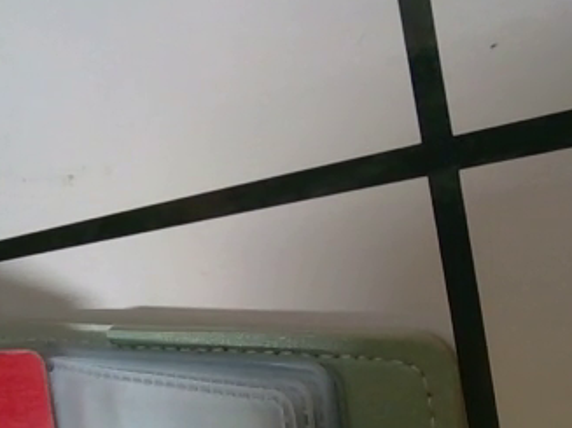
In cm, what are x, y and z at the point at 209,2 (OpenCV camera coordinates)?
(-1.1, -2.9, 9.9)

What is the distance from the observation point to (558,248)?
7.6 cm

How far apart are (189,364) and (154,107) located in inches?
1.54

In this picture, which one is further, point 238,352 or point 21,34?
point 21,34

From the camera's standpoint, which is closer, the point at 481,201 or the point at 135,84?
the point at 481,201

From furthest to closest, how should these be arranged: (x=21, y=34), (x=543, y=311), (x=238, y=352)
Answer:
(x=21, y=34) > (x=238, y=352) > (x=543, y=311)

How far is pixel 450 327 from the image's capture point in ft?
0.273

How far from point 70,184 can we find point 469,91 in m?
0.070

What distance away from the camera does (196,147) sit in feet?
0.338

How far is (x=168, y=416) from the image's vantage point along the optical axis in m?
0.104

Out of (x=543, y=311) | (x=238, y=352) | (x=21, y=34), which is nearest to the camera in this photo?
(x=543, y=311)

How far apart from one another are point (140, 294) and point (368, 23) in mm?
56

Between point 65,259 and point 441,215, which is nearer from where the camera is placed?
point 441,215

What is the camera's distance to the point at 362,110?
87 millimetres

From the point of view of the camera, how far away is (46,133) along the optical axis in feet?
0.398

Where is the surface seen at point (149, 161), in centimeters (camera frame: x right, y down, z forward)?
(-2.1, -0.8, 10.8)

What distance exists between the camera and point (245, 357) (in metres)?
0.100

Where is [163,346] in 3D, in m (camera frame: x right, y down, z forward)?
(-0.020, 0.021, 0.110)

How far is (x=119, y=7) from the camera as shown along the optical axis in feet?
0.356

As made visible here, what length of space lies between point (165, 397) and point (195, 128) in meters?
0.041

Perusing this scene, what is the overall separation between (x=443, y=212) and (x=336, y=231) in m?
0.015

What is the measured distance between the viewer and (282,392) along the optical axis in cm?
9.3
